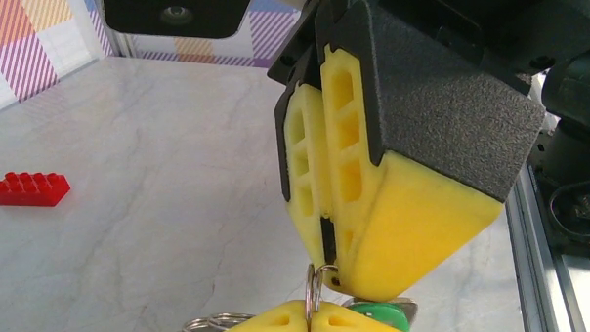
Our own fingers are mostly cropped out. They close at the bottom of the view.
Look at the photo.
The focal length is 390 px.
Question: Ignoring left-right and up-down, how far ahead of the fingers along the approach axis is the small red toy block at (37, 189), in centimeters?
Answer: 28.7 centimeters

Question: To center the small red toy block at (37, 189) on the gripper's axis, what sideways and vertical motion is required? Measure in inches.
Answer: left: 11.2 inches / down: 4.4 inches

